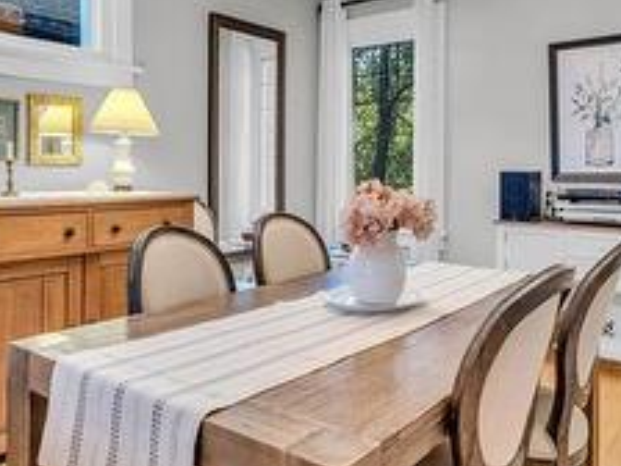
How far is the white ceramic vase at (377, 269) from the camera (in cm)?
184.6
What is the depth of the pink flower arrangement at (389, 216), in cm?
180.4
